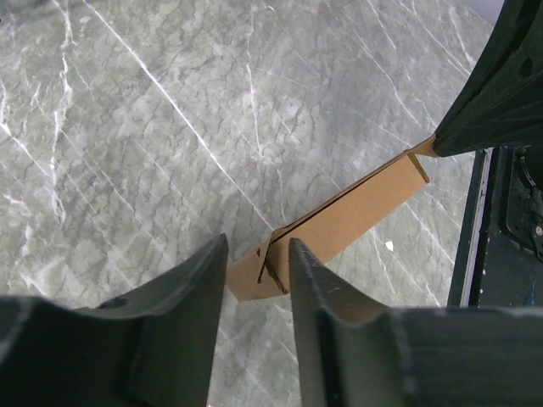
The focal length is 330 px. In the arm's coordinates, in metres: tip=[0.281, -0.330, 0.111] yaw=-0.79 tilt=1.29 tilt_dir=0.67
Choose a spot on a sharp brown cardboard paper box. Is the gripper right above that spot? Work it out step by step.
Sharp brown cardboard paper box: pixel (259, 275)
Going straight down, the gripper lands at: (216, 279)
Gap right in the image ≈ 0.011 m
Gap up in the image ≈ -0.008 m
Image right, in the arm's axes = (cos(yaw), sin(yaw)) = (cos(-0.79), sin(-0.79)) = (0.704, -0.710)
Image up, in the arm's axes = (-sin(yaw), cos(yaw)) = (0.710, 0.704)
Move = gap right × image right + gap up × image up = 0.011 × (0.704, -0.710) + (-0.008) × (0.710, 0.704) = (0.002, -0.013) m
Target = tip + move = (0.281, -0.330) + (0.002, -0.013) = (0.283, -0.343) m
Length of the move = √(0.002² + (-0.013)²) = 0.013 m
Lined up (within 0.02 m)? 0.013 < 0.02, so yes
